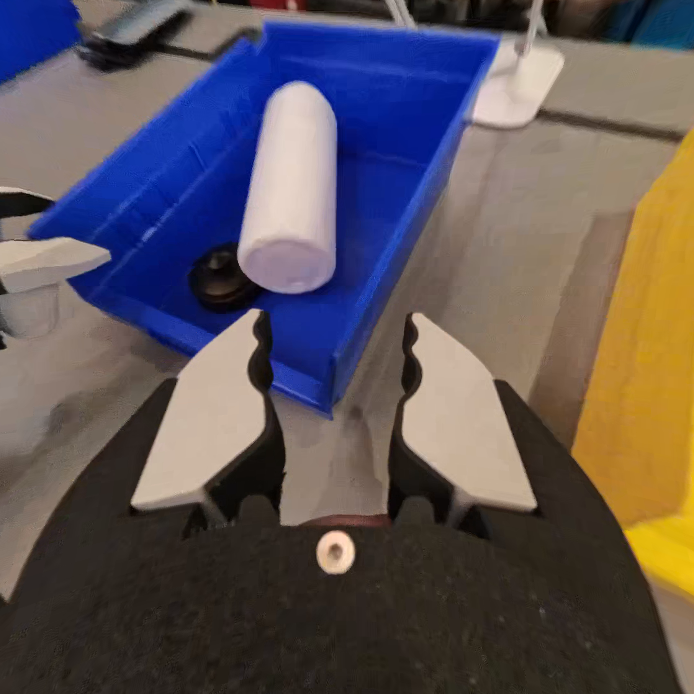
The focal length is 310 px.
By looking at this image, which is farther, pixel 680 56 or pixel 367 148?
pixel 680 56

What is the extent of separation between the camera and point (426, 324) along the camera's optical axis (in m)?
0.12

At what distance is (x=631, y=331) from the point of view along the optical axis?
0.589 feet

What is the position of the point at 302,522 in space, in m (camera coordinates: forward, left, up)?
(0.194, 0.028, -0.109)

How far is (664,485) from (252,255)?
23.2cm

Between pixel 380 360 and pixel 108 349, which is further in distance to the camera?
pixel 108 349

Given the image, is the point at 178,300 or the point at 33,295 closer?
the point at 33,295

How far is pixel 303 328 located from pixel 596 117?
15.20 inches

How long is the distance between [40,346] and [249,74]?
309 mm

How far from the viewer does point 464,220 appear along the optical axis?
28.6cm

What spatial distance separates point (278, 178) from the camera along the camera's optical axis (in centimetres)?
22.4

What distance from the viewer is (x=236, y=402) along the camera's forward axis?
8.1cm

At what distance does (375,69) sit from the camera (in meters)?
0.27

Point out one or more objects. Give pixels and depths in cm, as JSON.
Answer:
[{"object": "yellow bin", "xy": [656, 310], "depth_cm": 16.1}, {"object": "bottle", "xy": [293, 185], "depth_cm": 22.1}, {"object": "black lid", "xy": [218, 277], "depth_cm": 25.1}]

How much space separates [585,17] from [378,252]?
2.33 metres

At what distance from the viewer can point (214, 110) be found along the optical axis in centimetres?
25.8

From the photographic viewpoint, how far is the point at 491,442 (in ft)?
0.24

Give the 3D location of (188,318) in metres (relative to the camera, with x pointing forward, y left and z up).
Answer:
(0.265, 0.139, 0.026)
